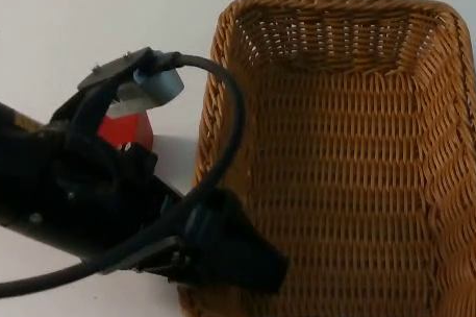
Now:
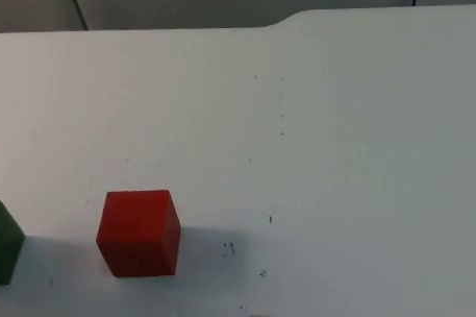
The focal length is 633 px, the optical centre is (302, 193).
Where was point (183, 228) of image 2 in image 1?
[155, 135]
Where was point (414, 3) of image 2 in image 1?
out of view
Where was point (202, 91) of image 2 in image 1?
out of view
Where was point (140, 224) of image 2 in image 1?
[110, 128]
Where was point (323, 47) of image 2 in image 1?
out of view
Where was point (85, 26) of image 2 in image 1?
out of view
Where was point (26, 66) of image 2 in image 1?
out of view
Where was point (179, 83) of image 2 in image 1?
out of view
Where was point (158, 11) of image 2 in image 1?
out of view
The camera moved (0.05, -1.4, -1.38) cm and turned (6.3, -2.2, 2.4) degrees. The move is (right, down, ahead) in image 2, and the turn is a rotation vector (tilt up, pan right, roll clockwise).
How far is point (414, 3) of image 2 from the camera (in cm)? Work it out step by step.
Match in image 1: out of view, so can't triangulate
Depth ≈ 77.0 cm
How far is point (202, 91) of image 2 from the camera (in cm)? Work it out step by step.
Match in image 1: out of view, so can't triangulate
Depth ≈ 65.2 cm
